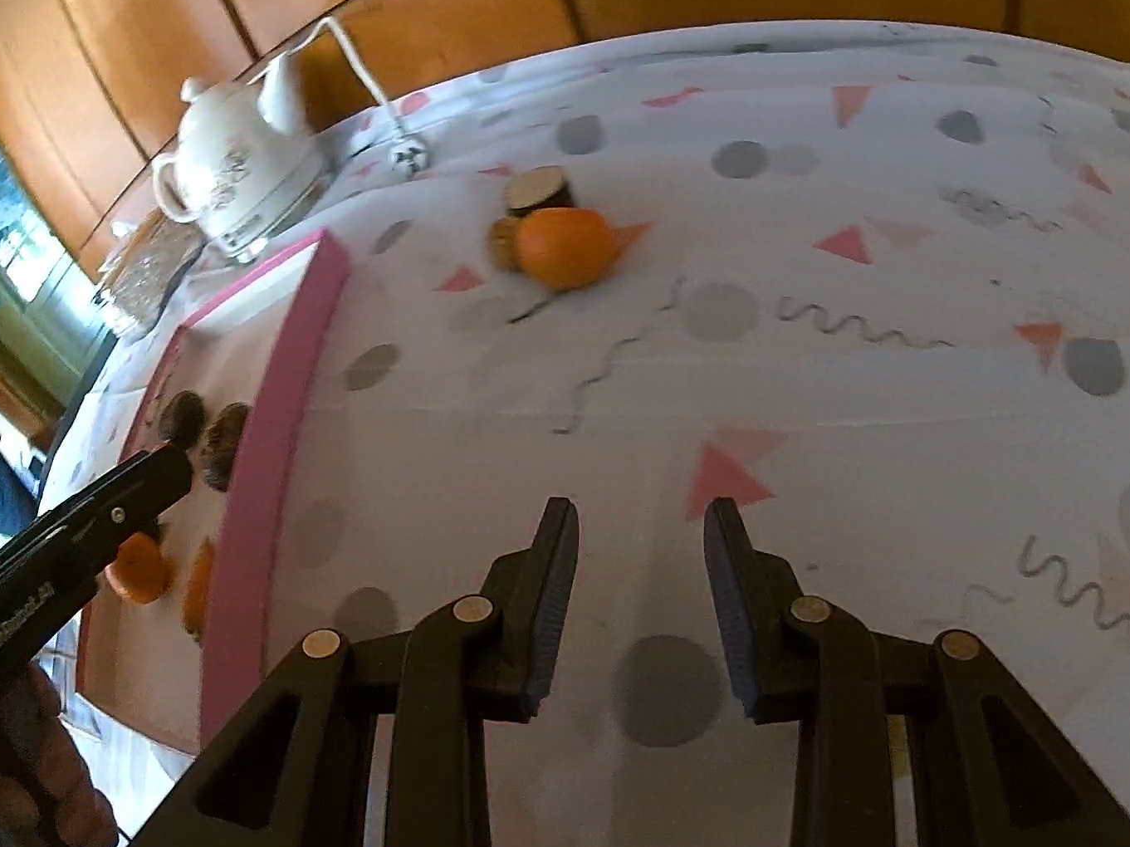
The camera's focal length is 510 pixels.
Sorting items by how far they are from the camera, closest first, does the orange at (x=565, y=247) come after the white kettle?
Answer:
no
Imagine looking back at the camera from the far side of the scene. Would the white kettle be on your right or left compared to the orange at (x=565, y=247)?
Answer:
right
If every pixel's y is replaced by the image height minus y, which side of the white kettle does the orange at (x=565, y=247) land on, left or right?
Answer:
right
